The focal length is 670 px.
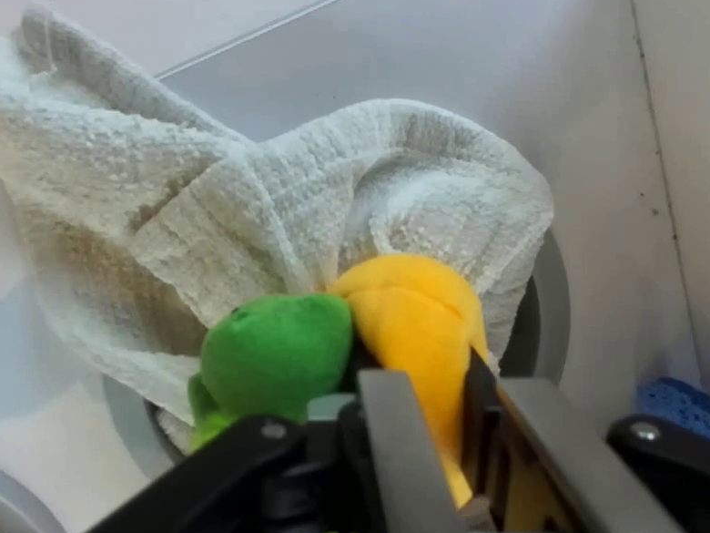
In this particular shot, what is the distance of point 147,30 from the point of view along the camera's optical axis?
0.619 ft

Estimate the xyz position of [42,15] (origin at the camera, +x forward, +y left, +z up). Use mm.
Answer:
(180, 86, 69)

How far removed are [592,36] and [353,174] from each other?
9.1cm

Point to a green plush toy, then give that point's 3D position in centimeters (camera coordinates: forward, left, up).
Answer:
[276,353], at (14.5, 1.7, -1.9)

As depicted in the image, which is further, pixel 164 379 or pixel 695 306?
pixel 695 306

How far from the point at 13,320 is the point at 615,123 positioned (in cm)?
20.4

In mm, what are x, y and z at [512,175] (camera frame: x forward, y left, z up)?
(208, -47, 27)

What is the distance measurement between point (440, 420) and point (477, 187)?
8.2cm

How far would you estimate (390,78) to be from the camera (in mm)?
206

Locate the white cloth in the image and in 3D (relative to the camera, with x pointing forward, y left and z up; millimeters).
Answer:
(253, 208), at (177, 27, 16)

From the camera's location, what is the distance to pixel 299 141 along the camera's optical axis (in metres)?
0.183

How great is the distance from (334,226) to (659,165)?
12.2 centimetres

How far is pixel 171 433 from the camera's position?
231 millimetres

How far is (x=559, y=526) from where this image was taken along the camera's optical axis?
10.6cm

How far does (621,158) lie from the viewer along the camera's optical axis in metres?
0.231

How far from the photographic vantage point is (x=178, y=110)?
0.185 meters

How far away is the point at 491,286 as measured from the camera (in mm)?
199

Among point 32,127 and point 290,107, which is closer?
point 32,127

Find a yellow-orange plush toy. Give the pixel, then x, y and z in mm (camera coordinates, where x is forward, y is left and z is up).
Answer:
(411, 315), at (152, -12, -11)

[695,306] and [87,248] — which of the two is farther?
[695,306]
